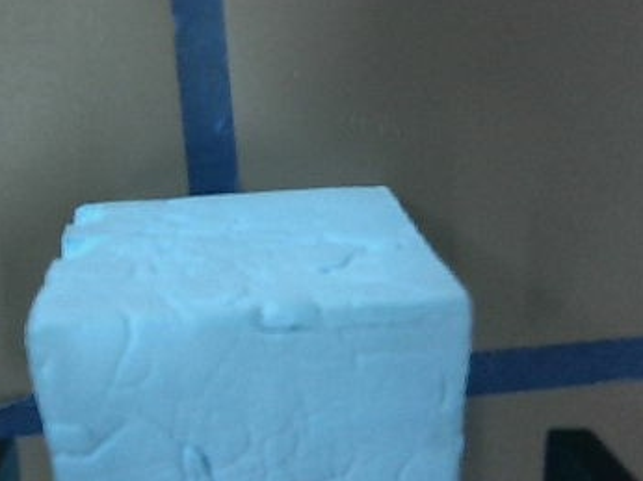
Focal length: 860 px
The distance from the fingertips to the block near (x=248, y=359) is 5.5 cm.
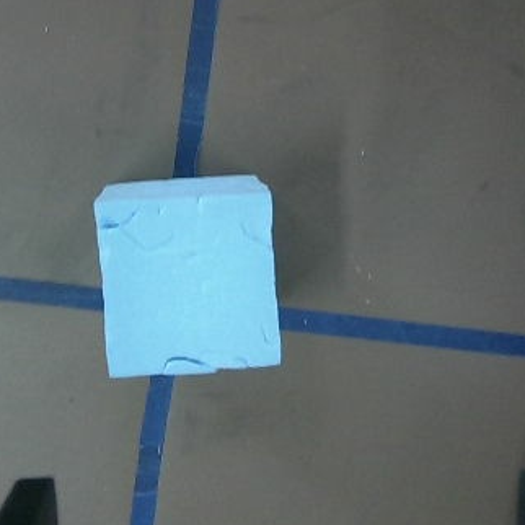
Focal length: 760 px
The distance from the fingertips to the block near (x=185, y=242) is 10.6 cm.
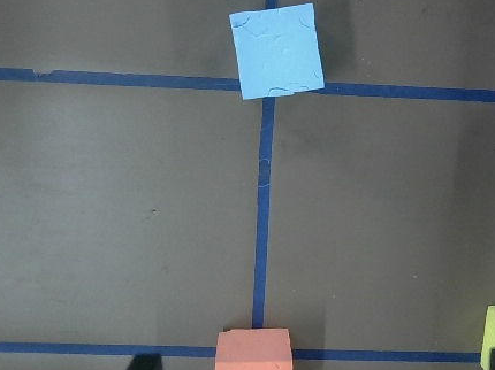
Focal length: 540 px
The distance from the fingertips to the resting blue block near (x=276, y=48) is 25.9 cm.
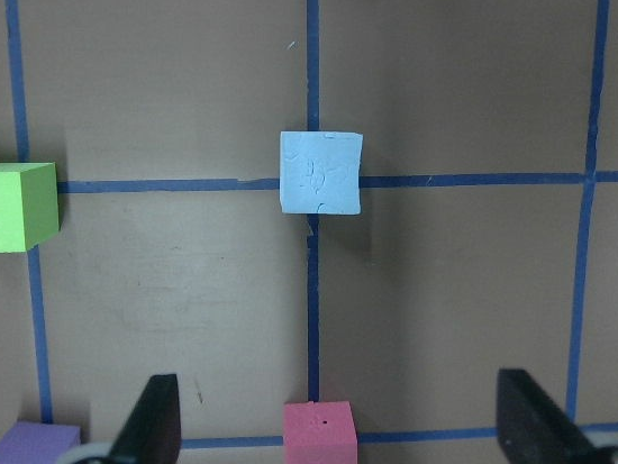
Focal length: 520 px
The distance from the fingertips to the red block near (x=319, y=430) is 30.9 cm.
